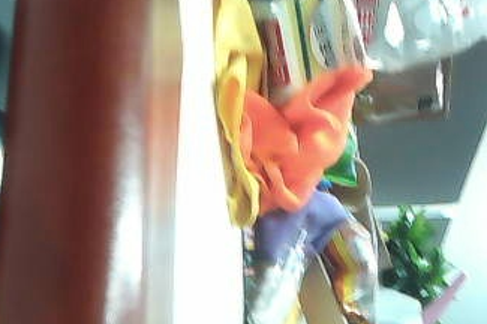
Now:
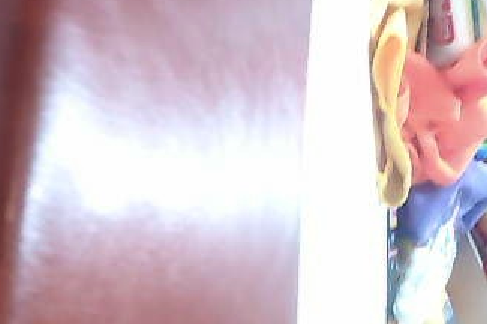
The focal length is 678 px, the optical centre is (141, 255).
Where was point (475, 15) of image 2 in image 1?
[307, 62]
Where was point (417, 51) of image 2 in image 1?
[259, 92]
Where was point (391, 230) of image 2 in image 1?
[248, 251]
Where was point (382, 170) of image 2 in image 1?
[232, 194]
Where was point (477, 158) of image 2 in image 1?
[321, 189]
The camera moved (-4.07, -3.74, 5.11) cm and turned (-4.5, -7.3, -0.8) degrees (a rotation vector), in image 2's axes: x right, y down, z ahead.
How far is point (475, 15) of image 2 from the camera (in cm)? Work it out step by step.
Same point in image 1: (307, 62)
Lens distortion: small
With the camera's turn undone = (307, 62) rotated by (4.5, 7.3, 0.8) degrees = (411, -3)
Disparity in x = 411 − 475 = -64 px
Pixels from centre = 411 − 141 = 270 px
Depth = (focal length × move right − pixels from centre × move ahead) / disparity = (678 × (-4.07) − 270 × 5.11) / (-64) = (-2759.46 − 1379.7) / (-64) = -4139.16 / (-64) = 64.7 cm
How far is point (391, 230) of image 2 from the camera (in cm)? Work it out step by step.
Same point in image 1: (248, 251)
Lens distortion: small
With the camera's turn undone = (248, 251) rotated by (4.5, 7.3, 0.8) degrees = (340, 199)
Disparity in x = 340 − 391 = -51 px
Pixels from centre = 340 − 141 = 199 px
Depth = (focal length × move right − pixels from centre × move ahead) / disparity = (678 × (-4.07) − 199 × 5.11) / (-51) = (-2759.46 − 1016.89) / (-51) = -3776.35 / (-51) = 74.0 cm
